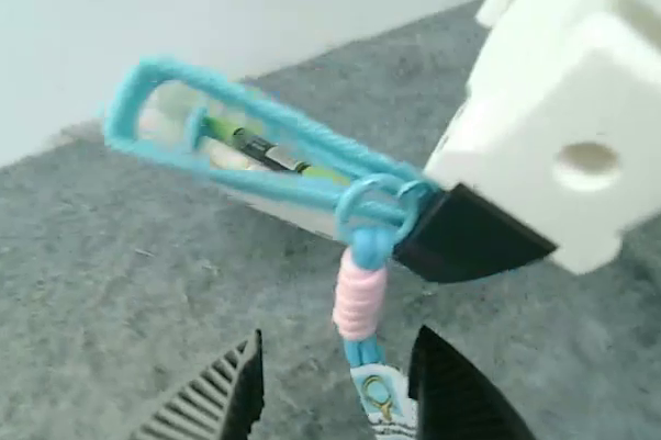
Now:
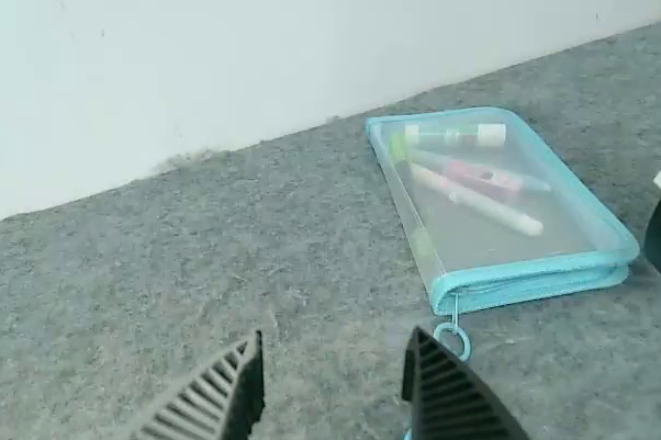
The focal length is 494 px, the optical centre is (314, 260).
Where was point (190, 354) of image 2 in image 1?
[91, 340]
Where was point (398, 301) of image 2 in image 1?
[315, 262]
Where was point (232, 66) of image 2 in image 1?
[122, 22]
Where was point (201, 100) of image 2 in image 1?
[91, 62]
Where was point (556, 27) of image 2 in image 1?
out of view
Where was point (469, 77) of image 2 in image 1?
[382, 27]
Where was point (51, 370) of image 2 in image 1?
out of view
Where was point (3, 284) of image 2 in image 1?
out of view
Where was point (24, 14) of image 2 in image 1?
out of view
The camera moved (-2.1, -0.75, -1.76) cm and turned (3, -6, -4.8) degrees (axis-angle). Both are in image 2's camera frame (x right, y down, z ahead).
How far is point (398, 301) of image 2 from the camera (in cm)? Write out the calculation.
In image 1: (315, 262)
Lens distortion: small
With the camera's turn undone = (315, 262) rotated by (-3, 6, 4.8) degrees = (366, 290)
Shift in x = 366 - 398 = -32 px
Pixels from centre = 366 - 314 = 52 px
Depth = (focal length * move right - pixels from centre * move ahead) / shift = (494 * (-2.1) - 52 * (-1.76)) / (-32) = (-1037.4 - (-91.52)) / (-32) = -945.88 / (-32) = 29.6 cm
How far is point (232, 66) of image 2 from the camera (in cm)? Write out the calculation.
In image 1: (122, 22)
Lens distortion: small
With the camera's turn undone = (122, 22) rotated by (-3, 6, 4.8) degrees = (201, 48)
Shift in x = 201 - 232 = -31 px
Pixels from centre = 201 - 314 = -113 px
Depth = (focal length * move right - pixels from centre * move ahead) / shift = (494 * (-2.1) - (-113) * (-1.76)) / (-31) = (-1037.4 - 198.88) / (-31) = -1236.28 / (-31) = 39.9 cm
